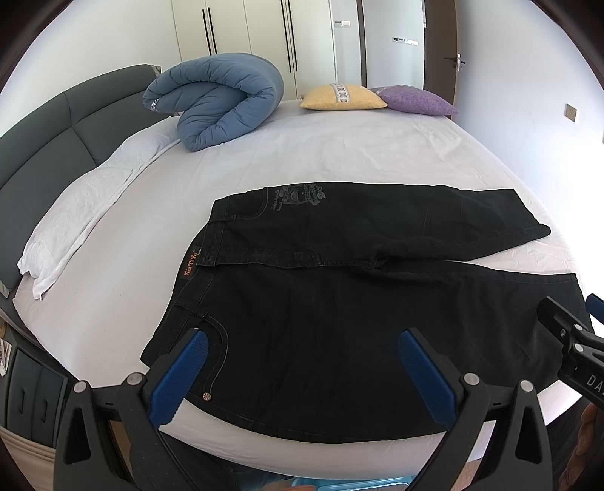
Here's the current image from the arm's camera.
Question: In terms of depth, which comes first from the camera: the bed at (x=339, y=150) or point (x=164, y=208)?
[1] point (x=164, y=208)
[2] the bed at (x=339, y=150)
Answer: 1

Question: is point (x=183, y=367) nearer to camera compared to point (x=197, y=413)
[1] Yes
[2] No
Answer: 1

Question: Identify whichever of point (x=238, y=347) and point (x=204, y=114) lies farther from the camera.
[1] point (x=204, y=114)
[2] point (x=238, y=347)
Answer: 1

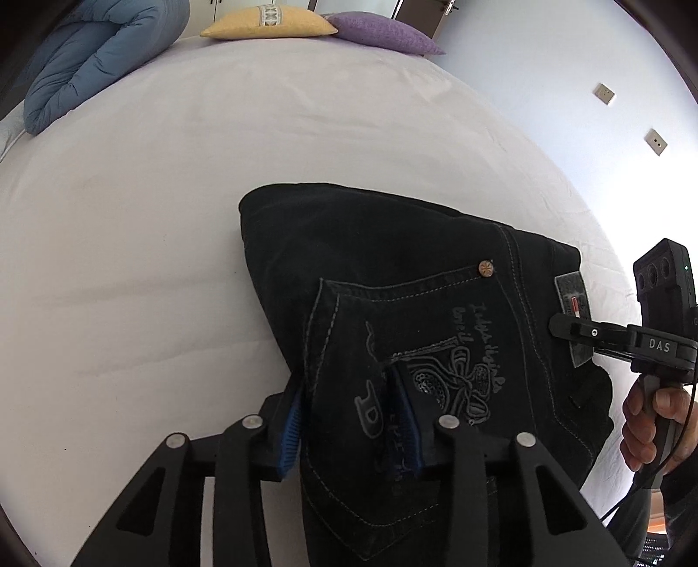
Question: In terms of depth, which comes first from the camera: point (x=194, y=425) or point (x=456, y=190)?
[1] point (x=194, y=425)
[2] point (x=456, y=190)
Answer: 1

Question: Identify whichever of the black jeans at (x=392, y=270) and point (x=372, y=412) lies farther from the camera.
[1] the black jeans at (x=392, y=270)
[2] point (x=372, y=412)
Answer: 1

